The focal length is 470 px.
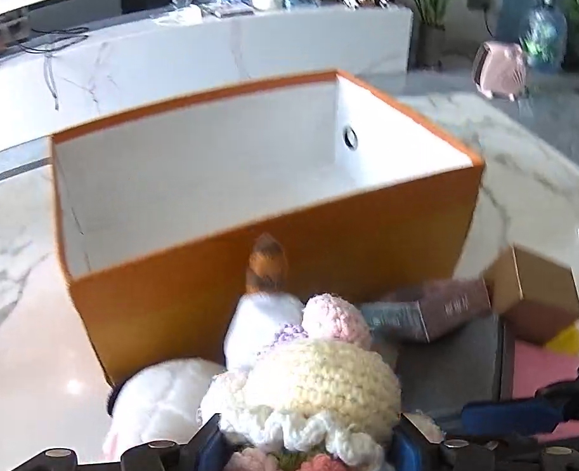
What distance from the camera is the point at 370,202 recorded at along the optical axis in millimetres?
297

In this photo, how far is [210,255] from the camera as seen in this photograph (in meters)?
0.26

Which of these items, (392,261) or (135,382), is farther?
(392,261)

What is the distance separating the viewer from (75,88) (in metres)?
1.53

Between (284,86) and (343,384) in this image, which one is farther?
(284,86)

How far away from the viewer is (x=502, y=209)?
493mm

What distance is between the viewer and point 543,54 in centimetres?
226.3

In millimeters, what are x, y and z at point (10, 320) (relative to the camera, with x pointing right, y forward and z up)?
(-246, 362, -65)

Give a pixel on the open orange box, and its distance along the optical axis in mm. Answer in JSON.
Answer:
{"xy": [363, 241], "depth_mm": 316}

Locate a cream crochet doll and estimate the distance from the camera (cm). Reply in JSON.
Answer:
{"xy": [323, 387], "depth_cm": 11.9}

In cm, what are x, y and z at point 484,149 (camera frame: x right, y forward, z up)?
(26.0, 60.3, 12.4)

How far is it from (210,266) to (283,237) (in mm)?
46

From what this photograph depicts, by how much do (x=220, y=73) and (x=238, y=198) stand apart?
4.586 feet

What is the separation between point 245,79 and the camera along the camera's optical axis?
1787 mm

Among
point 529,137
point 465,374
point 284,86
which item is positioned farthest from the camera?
point 529,137

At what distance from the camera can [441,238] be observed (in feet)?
1.17

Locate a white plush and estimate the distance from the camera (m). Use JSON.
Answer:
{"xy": [163, 401], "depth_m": 0.229}

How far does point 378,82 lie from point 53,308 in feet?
5.86

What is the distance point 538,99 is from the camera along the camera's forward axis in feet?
6.48

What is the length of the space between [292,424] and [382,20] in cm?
201.6
